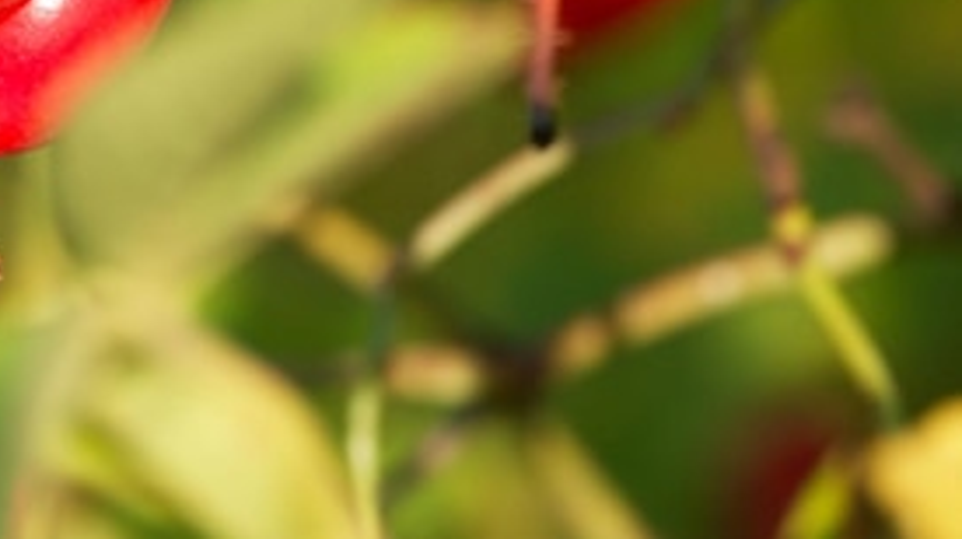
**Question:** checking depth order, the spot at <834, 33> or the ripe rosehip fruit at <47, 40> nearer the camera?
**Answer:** the ripe rosehip fruit at <47, 40>

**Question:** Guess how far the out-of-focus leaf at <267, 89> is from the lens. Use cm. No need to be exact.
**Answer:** ~23 centimetres

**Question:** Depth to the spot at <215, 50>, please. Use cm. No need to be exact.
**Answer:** ~23 centimetres

